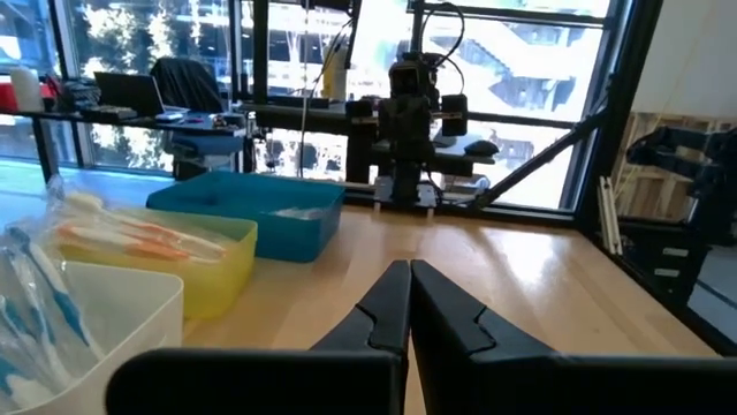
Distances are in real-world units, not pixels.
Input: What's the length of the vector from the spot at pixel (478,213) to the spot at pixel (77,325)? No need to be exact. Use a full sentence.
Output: The straight-line distance between the spot at pixel (478,213) and the spot at pixel (77,325) is 65 centimetres.
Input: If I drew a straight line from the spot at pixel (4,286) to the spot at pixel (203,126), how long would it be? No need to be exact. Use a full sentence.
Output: In the real scene, the spot at pixel (4,286) and the spot at pixel (203,126) are separated by 192 centimetres, point to point.
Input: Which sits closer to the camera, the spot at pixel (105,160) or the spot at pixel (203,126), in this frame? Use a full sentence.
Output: Comparing the spot at pixel (105,160) and the spot at pixel (203,126), the smaller distance from the camera belongs to the spot at pixel (203,126).
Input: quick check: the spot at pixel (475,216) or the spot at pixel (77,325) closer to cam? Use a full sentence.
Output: Comparing the spot at pixel (475,216) and the spot at pixel (77,325), the smaller distance from the camera belongs to the spot at pixel (77,325).
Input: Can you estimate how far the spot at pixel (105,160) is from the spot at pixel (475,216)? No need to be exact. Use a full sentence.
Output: Going straight from the spot at pixel (475,216) to the spot at pixel (105,160) covers 391 centimetres.
